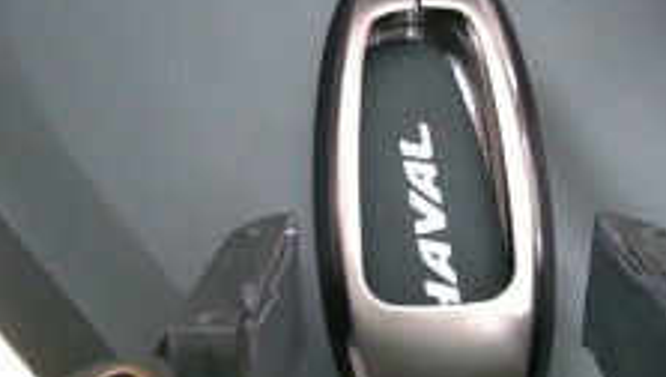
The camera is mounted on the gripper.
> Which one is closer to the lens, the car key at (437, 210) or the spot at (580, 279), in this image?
The car key at (437, 210) sits closer.
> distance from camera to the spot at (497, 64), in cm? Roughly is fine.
It's about 9cm away.
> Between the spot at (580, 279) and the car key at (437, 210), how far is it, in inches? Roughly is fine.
Looks like 2in.
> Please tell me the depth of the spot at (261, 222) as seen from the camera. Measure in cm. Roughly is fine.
About 10cm from the camera.
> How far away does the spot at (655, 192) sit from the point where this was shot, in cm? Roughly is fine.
Roughly 12cm.
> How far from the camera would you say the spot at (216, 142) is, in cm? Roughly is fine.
Its depth is about 13cm.
